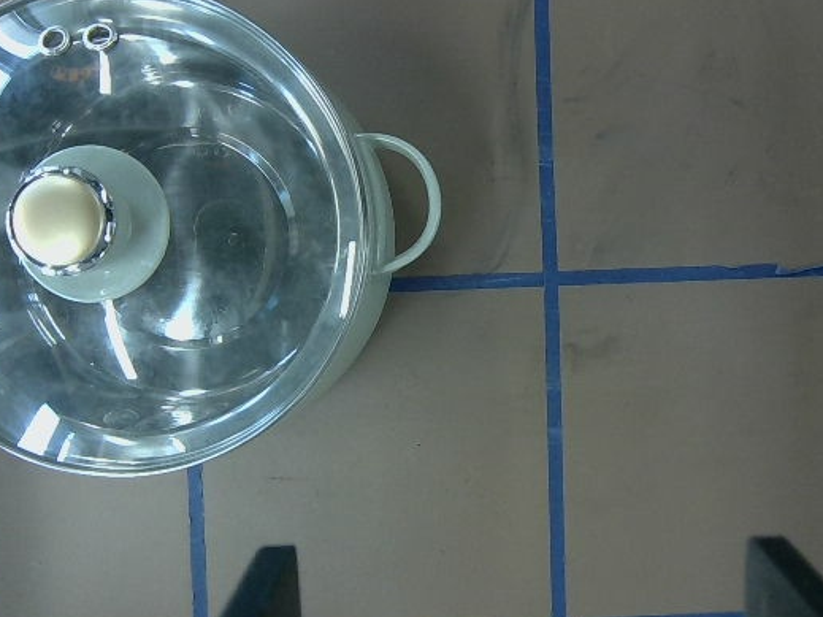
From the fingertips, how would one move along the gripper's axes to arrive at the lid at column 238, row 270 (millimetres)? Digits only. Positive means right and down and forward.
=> [-149, -41, +293]
